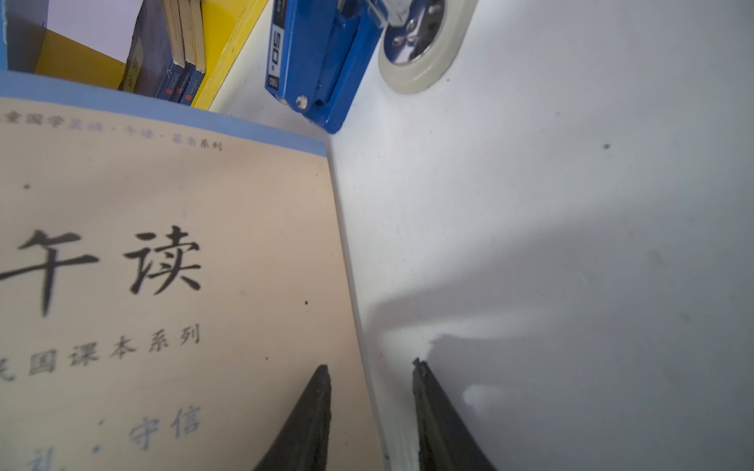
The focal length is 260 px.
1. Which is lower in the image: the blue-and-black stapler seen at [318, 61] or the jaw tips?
The jaw tips
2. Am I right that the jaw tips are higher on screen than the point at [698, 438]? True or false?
True
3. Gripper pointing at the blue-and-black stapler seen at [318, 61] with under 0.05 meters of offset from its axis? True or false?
False
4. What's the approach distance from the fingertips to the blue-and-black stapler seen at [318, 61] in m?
0.09
